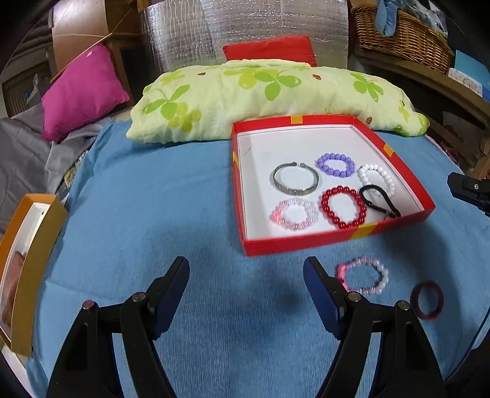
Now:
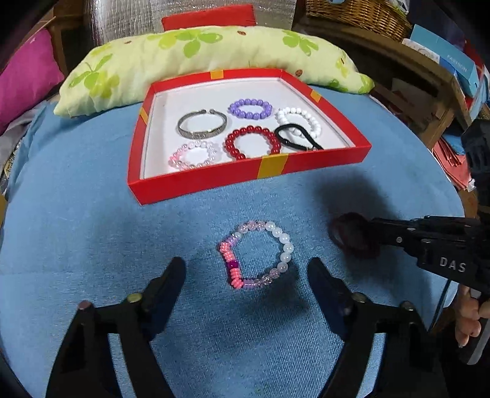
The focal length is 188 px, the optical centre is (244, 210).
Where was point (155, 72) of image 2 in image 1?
[237, 111]
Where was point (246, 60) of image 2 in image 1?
[324, 107]
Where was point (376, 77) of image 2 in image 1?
[428, 111]
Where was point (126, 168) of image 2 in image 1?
[223, 215]
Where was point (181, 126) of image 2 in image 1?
[276, 178]
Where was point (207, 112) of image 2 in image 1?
[297, 164]
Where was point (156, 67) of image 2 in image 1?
[238, 106]
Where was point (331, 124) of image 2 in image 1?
[402, 180]
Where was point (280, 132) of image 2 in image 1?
[364, 193]
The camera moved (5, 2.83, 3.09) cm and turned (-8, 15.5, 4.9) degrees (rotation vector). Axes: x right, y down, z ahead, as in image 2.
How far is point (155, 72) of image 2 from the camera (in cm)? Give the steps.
Match in image 1: (237, 111)
Lens distortion: too large to triangulate
Estimated depth ≈ 24.1 cm
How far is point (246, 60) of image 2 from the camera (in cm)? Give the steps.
Match in image 1: (324, 107)
Lens distortion: too large to triangulate
Estimated depth ≈ 27.9 cm
